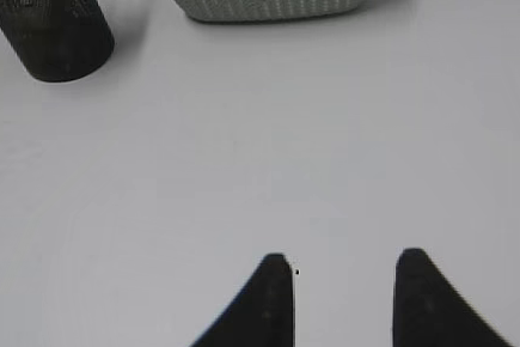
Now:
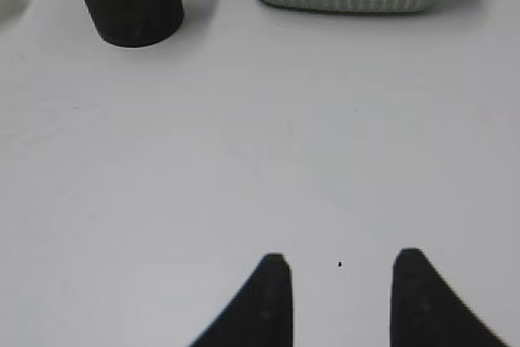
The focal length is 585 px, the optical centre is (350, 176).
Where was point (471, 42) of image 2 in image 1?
[404, 35]
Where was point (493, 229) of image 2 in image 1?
[445, 214]
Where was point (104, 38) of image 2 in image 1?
[34, 76]
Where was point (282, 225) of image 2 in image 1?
[236, 240]
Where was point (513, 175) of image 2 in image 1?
[459, 159]
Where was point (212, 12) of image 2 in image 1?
[143, 36]
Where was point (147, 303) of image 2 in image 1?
[107, 337]
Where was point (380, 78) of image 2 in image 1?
[319, 81]
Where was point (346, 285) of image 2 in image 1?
[306, 290]
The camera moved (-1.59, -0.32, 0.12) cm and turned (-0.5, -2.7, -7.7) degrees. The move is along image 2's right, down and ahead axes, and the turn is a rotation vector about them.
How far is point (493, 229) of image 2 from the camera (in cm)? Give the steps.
In image 1: (445, 214)
Lens distortion: small
Corrected for the turn = (445, 214) rotated by (0.5, 2.7, 7.7) degrees = (468, 224)
Parallax in x = 468 − 493 = -25 px
Pixels from centre = 468 − 350 = 118 px
Depth = (focal length × move right − pixels from centre × move ahead) ÷ parallax = (585 × (-1.59) − 118 × 0.12) ÷ (-25) = (-930.15 − 14.16) ÷ (-25) = -944.31 ÷ (-25) = 37.8 cm
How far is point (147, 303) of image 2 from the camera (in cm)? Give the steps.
In image 1: (107, 337)
Lens distortion: small
Corrected for the turn = (107, 337) rotated by (0.5, 2.7, 7.7) degrees = (121, 297)
Parallax in x = 121 − 147 = -26 px
Pixels from centre = 121 − 350 = -229 px
Depth = (focal length × move right − pixels from centre × move ahead) ÷ parallax = (585 × (-1.59) − (-229) × 0.12) ÷ (-26) = (-930.15 − (-27.48)) ÷ (-26) = -902.67 ÷ (-26) = 34.7 cm
